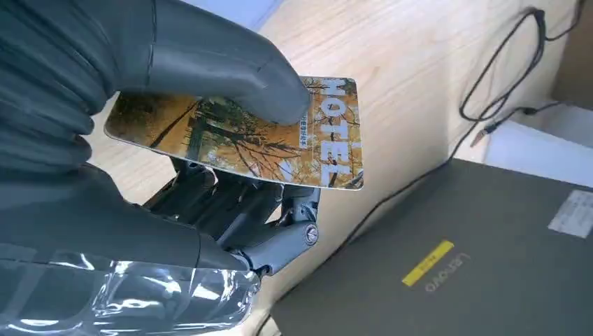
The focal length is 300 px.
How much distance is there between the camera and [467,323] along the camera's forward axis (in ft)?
0.87

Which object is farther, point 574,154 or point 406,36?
point 574,154

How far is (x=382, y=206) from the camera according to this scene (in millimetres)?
419

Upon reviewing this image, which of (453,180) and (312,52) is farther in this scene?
(453,180)

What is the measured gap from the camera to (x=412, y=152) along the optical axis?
40.3 centimetres

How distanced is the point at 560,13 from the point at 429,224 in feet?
1.29

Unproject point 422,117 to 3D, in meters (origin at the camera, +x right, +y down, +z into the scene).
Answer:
(0.155, -0.066, 0.376)

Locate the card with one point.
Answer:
(245, 136)

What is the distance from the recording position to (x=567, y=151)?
43.3 cm

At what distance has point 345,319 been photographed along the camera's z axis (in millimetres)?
321

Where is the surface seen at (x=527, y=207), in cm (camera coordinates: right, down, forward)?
(25.5, 4.1, 33.1)

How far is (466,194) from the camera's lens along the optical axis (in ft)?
1.27

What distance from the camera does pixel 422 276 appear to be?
322mm

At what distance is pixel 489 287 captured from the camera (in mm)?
281

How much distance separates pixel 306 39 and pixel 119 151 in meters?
0.15

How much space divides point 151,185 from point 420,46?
0.924 feet

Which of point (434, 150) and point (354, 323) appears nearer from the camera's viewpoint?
point (354, 323)

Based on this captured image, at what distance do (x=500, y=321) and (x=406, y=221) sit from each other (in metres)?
0.16
